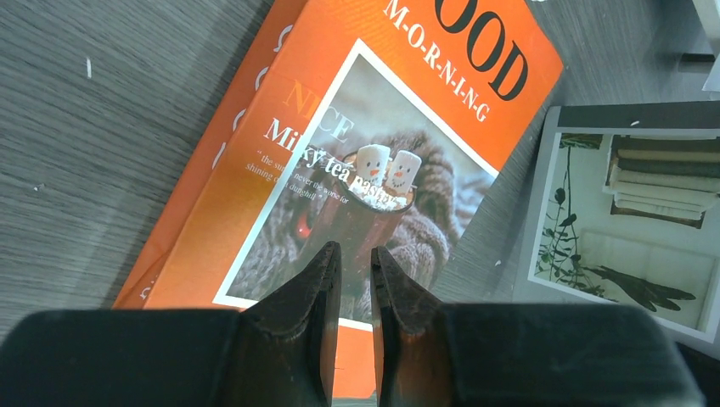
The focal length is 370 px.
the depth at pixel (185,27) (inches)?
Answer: The camera is 5.8 inches from pixel (185,27).
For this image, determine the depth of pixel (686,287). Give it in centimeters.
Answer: Estimated at 26.8 centimeters.
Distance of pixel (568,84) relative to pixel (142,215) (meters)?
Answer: About 0.362 meters apart.
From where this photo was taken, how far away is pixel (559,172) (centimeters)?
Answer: Close to 33.2 centimeters.
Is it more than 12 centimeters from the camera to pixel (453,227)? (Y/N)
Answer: Y
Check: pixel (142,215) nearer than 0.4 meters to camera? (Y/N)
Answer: Y
